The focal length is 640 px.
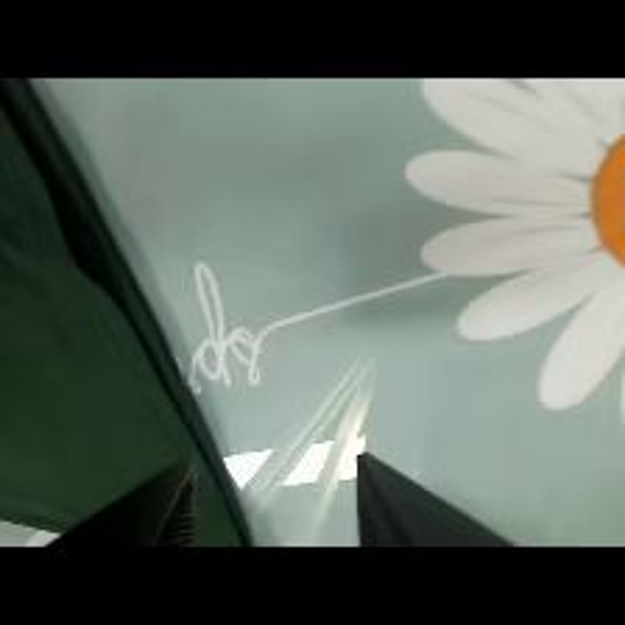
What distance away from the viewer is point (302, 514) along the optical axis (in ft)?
0.87

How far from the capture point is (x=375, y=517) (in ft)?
0.57

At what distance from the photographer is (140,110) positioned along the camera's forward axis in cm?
19.4

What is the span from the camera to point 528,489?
0.20 metres

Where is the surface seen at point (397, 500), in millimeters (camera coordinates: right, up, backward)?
(31, -38, -156)

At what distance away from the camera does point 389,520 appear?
0.16 meters

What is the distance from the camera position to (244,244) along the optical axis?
20.2 cm

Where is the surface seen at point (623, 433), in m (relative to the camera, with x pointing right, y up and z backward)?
(0.096, -0.024, -0.175)

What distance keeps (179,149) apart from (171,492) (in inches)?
4.03

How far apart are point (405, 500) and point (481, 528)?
0.067 ft

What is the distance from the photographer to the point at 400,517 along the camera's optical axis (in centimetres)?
15.2

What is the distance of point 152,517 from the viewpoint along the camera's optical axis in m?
0.14

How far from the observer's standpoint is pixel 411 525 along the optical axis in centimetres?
14.5

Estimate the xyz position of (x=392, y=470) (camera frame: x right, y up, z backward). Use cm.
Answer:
(3.3, -3.4, -17.7)
